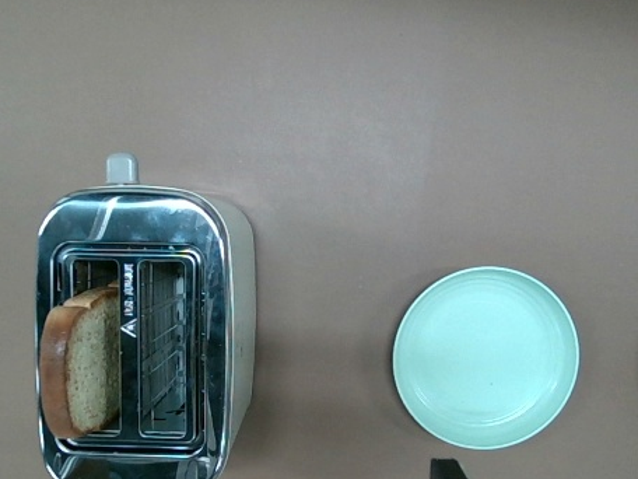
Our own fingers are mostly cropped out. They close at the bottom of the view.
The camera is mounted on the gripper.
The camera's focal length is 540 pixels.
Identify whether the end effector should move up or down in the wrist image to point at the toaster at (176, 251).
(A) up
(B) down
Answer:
A
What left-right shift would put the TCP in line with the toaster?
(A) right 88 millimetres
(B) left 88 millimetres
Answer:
B
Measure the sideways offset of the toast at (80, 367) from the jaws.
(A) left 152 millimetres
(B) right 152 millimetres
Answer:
A
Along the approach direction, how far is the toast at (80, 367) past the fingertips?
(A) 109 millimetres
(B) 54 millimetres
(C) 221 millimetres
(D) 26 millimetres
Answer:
C
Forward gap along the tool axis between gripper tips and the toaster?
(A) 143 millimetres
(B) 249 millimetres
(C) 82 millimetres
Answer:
B
